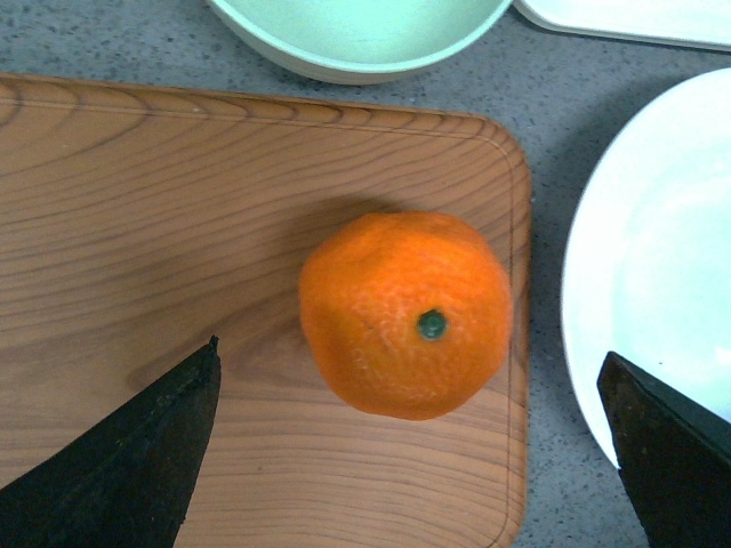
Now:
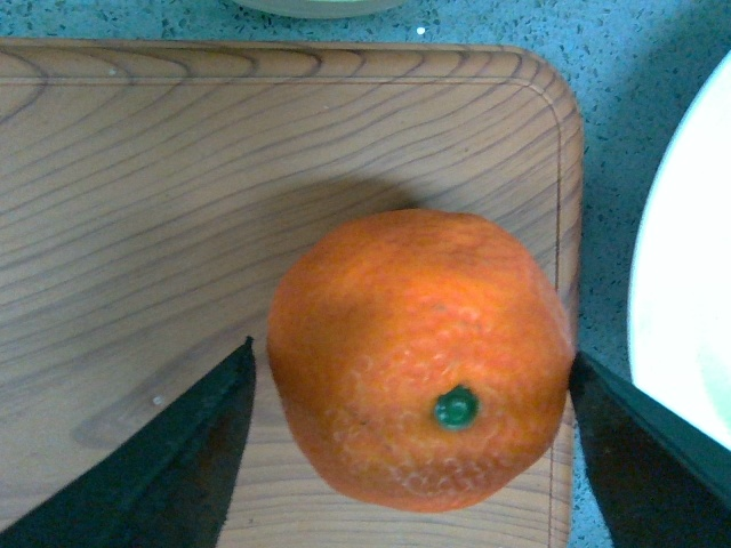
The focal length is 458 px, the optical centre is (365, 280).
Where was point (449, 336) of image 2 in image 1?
[428, 273]
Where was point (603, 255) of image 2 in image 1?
[547, 272]
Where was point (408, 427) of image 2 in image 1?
[399, 331]
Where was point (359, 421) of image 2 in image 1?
[367, 326]
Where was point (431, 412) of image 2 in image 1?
[415, 324]
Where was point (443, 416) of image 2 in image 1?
[423, 328]
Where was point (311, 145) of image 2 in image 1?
[331, 171]
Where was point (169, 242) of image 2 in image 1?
[220, 233]
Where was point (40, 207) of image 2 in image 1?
[129, 199]
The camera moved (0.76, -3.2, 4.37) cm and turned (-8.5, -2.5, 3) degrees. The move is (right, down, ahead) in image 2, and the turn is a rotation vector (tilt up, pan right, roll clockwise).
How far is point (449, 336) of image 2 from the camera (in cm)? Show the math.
Match in image 1: (428, 273)
Lens distortion: small
Without the rotation = (428, 273) rotated by (8.5, 2.5, -3) degrees = (447, 200)
Shift in y = 200 - 336 = -136 px
Pixels from centre = 200 - 280 = -80 px
Depth = (focal length · move down - pixels from centre · move ahead) / shift = (458 · (-3.2) - (-80) · 4.37) / (-136) = (-1465.6 - (-349.6)) / (-136) = -1116 / (-136) = 8.2 cm
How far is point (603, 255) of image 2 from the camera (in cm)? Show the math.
Match in image 1: (547, 272)
Lens distortion: small
Without the rotation = (547, 272) rotated by (8.5, 2.5, -3) degrees = (571, 192)
Shift in y = 192 - 255 = -63 px
Pixels from centre = 192 - 280 = -88 px
Depth = (focal length · move down - pixels from centre · move ahead) / shift = (458 · (-3.2) - (-88) · 4.37) / (-63) = (-1465.6 - (-384.56)) / (-63) = -1081.04 / (-63) = 17.2 cm
